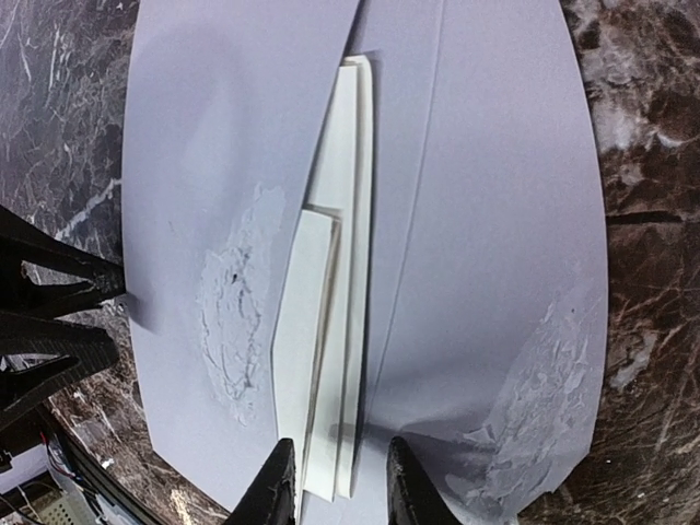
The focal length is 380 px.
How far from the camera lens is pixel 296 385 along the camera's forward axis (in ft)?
0.337

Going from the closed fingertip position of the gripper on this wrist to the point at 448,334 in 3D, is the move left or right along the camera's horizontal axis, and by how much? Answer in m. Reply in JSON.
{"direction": "right", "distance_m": 0.023}

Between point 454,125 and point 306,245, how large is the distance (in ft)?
0.146

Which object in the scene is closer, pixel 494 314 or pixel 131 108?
pixel 494 314

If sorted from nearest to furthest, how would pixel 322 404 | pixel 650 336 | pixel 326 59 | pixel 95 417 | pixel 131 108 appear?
pixel 650 336 < pixel 326 59 < pixel 322 404 < pixel 131 108 < pixel 95 417

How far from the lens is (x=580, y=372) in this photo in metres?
0.067

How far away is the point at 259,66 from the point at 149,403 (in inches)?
6.07

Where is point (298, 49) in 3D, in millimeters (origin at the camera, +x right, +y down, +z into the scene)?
(-10, -53, 82)

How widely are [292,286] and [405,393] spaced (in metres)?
0.039

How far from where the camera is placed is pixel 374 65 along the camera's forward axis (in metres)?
0.074

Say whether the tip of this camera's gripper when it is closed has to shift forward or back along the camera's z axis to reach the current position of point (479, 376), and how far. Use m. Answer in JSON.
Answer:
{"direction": "back", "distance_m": 0.017}

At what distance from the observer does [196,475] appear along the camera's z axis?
0.502 feet

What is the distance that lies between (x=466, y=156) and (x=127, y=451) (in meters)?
0.258

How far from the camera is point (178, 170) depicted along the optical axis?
11.1 cm

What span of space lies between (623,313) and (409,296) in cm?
4.8

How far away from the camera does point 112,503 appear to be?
282 mm

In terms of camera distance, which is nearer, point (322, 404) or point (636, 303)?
point (636, 303)

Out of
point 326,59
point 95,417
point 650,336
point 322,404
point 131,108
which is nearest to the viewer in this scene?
point 650,336

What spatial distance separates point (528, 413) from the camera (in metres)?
0.074

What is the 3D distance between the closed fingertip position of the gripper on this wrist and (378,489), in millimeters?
21

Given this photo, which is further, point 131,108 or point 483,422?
point 131,108

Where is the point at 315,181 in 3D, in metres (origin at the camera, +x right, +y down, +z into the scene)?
(-0.006, -0.019, 0.087)

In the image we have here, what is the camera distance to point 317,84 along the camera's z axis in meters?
0.082

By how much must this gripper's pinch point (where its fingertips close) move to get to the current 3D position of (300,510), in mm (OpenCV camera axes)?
(-15, 40, 26)

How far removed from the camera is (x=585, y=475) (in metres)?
0.071

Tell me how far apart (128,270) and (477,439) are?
141 millimetres

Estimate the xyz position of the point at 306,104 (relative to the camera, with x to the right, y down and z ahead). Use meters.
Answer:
(-0.008, -0.038, 0.084)
